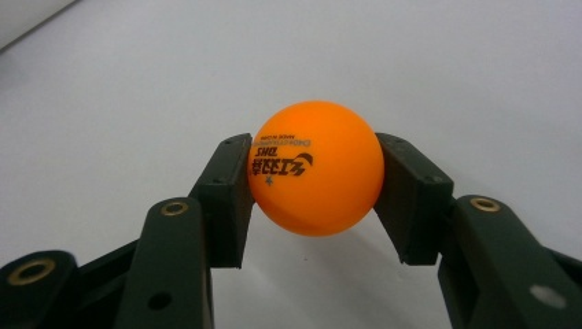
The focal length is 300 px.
depth of the surface at (115, 191) ... 16.7 cm
distance from camera to the ball @ (316, 177) ... 7.5 cm
the surface at (238, 307) depth value ... 12.8 cm
